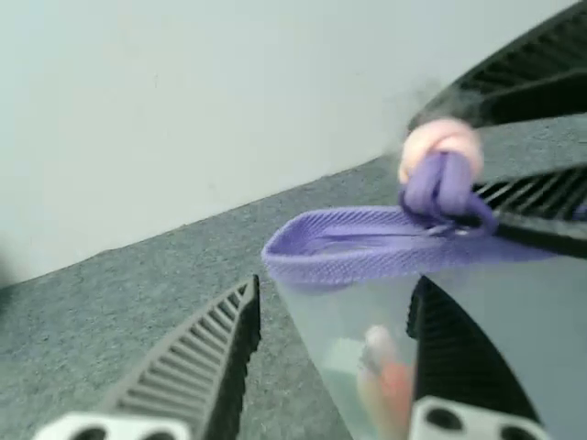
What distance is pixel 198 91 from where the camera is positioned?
49.7 centimetres

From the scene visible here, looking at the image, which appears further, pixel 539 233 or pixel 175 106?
pixel 175 106

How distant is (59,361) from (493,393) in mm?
428

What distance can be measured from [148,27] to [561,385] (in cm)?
50.0

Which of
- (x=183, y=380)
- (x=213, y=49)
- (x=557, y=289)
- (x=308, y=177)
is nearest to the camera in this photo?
(x=183, y=380)

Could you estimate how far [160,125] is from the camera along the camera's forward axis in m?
0.499

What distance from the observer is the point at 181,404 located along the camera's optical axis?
0.078 meters

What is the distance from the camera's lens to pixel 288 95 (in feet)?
1.773

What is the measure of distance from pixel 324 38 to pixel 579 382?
0.446 metres

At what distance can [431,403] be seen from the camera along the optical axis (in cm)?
8.1

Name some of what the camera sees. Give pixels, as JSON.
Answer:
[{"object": "stationery", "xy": [386, 381]}, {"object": "purple zipper band", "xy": [367, 239]}]

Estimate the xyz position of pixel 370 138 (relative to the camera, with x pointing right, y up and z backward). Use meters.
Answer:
(0.117, 0.122, -0.617)

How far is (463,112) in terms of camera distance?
10.4 cm

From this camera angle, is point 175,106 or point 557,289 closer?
point 557,289

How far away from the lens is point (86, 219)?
1.704 ft

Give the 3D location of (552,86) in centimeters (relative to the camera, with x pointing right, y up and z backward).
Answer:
(6.2, 3.2, -9.8)

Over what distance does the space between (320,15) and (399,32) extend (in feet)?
0.390

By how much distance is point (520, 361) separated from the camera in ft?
1.036
